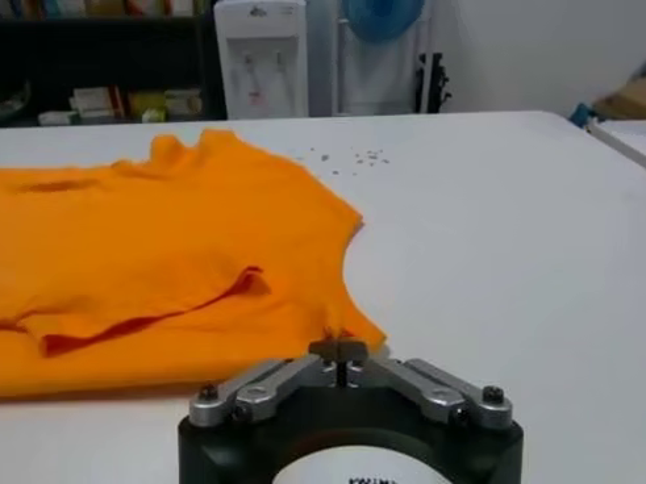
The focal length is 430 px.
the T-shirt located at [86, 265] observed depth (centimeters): 31.6
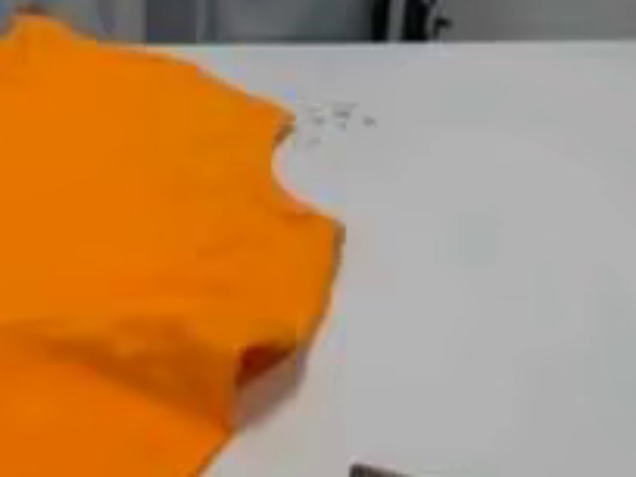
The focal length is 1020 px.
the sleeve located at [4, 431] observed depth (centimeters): 31.1
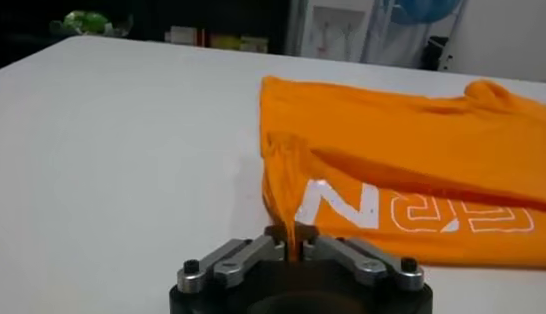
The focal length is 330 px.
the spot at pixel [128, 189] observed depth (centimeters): 24.8
